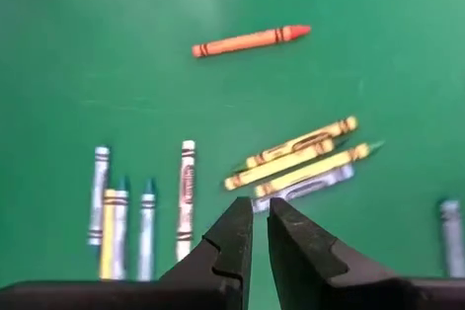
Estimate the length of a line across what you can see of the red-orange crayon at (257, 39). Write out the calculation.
Physical span ≈ 9.4 cm
Edges: (191, 52), (310, 29)
Apparent span = √((310 - 191)² + (52 - 29)²) = 121 px
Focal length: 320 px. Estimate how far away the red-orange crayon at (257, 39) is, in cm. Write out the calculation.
Depth = focal length · physical span / apparent span = 320 · 9.4 / 121 = 24.9 cm
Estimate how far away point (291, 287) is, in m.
0.08
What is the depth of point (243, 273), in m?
0.06
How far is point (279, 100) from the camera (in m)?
0.24
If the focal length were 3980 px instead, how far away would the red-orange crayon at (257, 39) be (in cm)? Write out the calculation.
Depth = focal length · physical span / apparent span = 3980 · 9.4 / 121 = 309.2 cm
